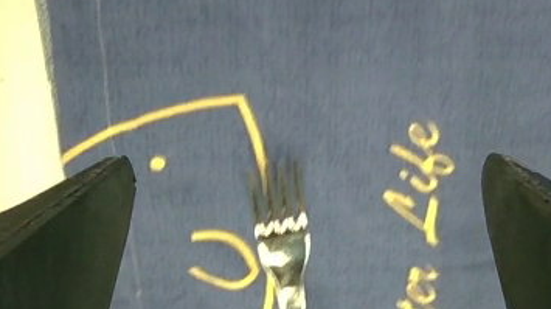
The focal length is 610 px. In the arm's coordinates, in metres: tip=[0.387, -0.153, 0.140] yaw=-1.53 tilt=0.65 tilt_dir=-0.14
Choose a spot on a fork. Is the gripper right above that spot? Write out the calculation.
Fork: pixel (278, 201)
Going straight down, the gripper lands at: (270, 75)
Offset right in the picture ≈ 0.003 m
Offset up in the picture ≈ -0.060 m
Picture right, in the arm's axes = (cos(yaw), sin(yaw)) = (cos(-1.53), sin(-1.53)) = (0.041, -0.999)
Picture up, in the arm's axes = (-sin(yaw), cos(yaw)) = (0.999, 0.041)
Move = offset right × picture right + offset up × picture up = 0.003 × (0.041, -0.999) + (-0.060) × (0.999, 0.041) = (-0.060, -0.005) m
New position = tip + move = (0.387, -0.153) + (-0.060, -0.005) = (0.327, -0.158) m
Distance to move = √((-0.060)² + (-0.005)²) = 0.060 m
Lined up (within 0.02 m)? 0.060 ≥ 0.02, so no
